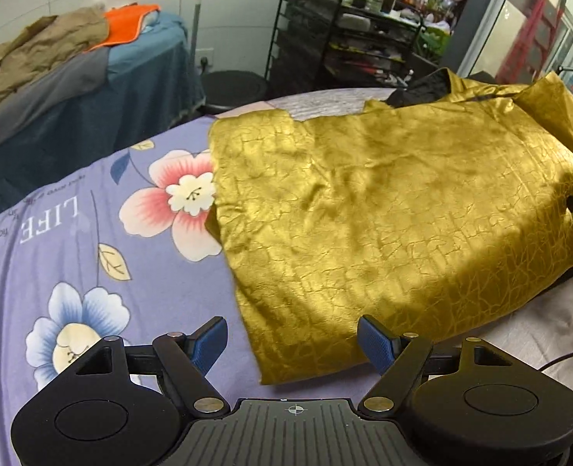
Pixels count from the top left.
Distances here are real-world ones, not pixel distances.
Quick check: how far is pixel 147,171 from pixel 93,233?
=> 10.2 cm
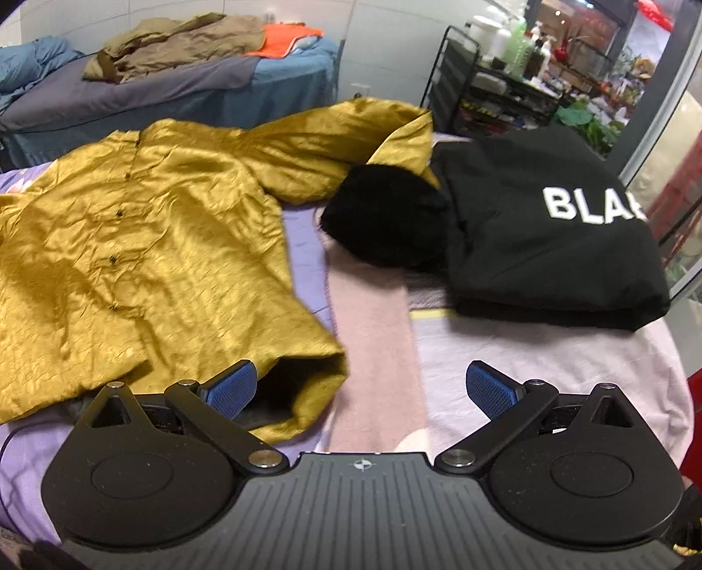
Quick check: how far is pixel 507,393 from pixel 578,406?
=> 2.4 cm
